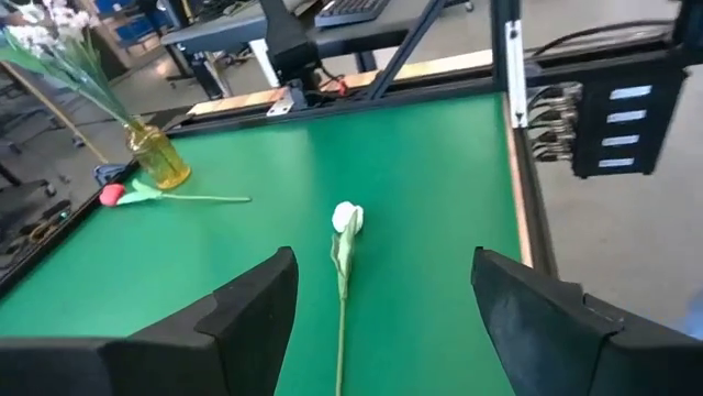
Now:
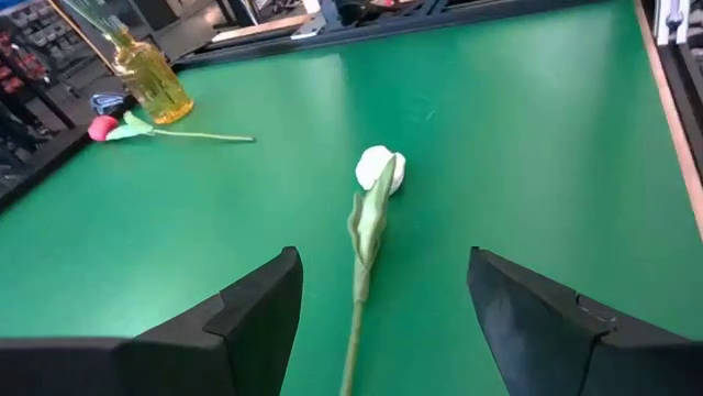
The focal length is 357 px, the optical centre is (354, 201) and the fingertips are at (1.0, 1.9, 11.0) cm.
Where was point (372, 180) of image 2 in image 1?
[344, 226]
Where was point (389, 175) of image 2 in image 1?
[354, 221]
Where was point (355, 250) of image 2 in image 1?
[337, 269]
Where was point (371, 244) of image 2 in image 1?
[347, 264]
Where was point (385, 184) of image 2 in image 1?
[351, 227]
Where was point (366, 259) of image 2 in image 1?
[345, 273]
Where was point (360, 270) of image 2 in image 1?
[342, 280]
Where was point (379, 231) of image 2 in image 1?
[351, 257]
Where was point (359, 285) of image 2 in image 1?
[343, 289]
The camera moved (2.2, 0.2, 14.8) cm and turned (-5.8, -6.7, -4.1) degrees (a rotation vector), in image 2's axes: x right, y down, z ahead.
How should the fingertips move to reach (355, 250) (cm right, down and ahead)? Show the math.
In image 1: (337, 269)
Lens distortion: small
With the camera's turn undone = (337, 269) rotated by (5.8, 6.7, 4.1) degrees = (375, 232)
Shift in x = 375 − 355 = 20 px
Pixels from centre = 375 − 354 = 21 px
Depth = (focal length × move right − pixels from centre × move ahead) ÷ shift = (357 × 2.2 − 21 × 14.8) ÷ 20 = (785.4 − 310.8) ÷ 20 = 474.6 ÷ 20 = 23.7 cm
Right of the camera = (x − centre x) × depth ÷ focal length = (355 − 354) × 23.7 ÷ 357 = 0.1 cm
Down from the camera = (y − centre y) × depth ÷ focal length = (250 − 201) × 23.7 ÷ 357 = 3.3 cm
From the fingertips = (right, down, depth) − fingertips = (0.1, 3.3, 23.7) − (1.0, 1.9, 11.0) = (-0.9, 1.4, 12.7) cm
Would the fingertips close on that exact spot? no
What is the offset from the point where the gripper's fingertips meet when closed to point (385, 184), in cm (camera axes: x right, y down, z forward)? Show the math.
In image 1: (351, 227)
Lens distortion: small
With the camera's turn undone = (351, 227) rotated by (5.8, 6.7, 4.1) degrees = (392, 192)
Shift in y = 192 − 184 = 8 px, too small to triangulate
Depth ≈ 24.7 cm
Right of the camera = (x − centre x) × depth ÷ focal length = (385 − 354) × 24.7 ÷ 357 = 2.1 cm
Down from the camera = (y − centre y) × depth ÷ focal length = (184 − 201) × 24.7 ÷ 357 = -1.2 cm
From the fingertips = (right, down, depth) − fingertips = (2.1, -1.2, 24.7) − (1.0, 1.9, 11.0) = (1.1, -3.1, 13.7) cm
Would the fingertips close on that exact spot? no
